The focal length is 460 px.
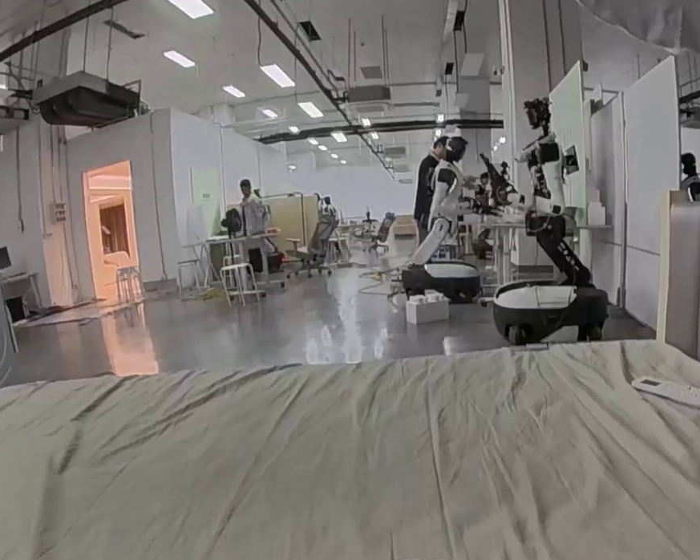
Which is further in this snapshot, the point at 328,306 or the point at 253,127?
the point at 253,127

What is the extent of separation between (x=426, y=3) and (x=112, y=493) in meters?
7.705

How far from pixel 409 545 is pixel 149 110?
8417 millimetres

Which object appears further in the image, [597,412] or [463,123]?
[463,123]

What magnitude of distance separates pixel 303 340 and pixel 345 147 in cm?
461.6

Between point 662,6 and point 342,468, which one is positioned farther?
point 662,6

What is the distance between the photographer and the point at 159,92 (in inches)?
284.04

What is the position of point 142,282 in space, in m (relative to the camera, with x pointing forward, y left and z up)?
(7.092, 3.402, 0.084)

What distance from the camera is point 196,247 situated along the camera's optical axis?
23.572 ft

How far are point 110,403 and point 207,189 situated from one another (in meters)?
7.136

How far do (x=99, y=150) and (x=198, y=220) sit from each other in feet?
7.292

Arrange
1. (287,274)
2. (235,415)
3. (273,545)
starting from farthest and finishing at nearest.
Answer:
(287,274), (235,415), (273,545)

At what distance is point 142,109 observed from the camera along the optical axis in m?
7.155

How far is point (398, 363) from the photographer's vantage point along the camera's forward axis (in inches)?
39.18

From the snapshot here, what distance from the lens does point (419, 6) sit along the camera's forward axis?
21.536ft

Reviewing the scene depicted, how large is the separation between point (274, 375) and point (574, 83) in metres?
3.758

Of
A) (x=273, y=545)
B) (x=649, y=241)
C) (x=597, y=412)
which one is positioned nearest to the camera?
(x=273, y=545)

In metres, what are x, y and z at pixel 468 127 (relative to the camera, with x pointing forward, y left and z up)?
(6.880, -1.775, 2.474)

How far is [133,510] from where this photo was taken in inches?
19.93

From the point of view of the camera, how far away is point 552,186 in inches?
96.14

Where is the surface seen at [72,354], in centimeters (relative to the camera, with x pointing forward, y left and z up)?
(403.4, 279.0, -59.0)

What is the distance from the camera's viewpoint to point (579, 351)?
0.941 metres

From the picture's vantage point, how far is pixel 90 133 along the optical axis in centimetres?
702.1
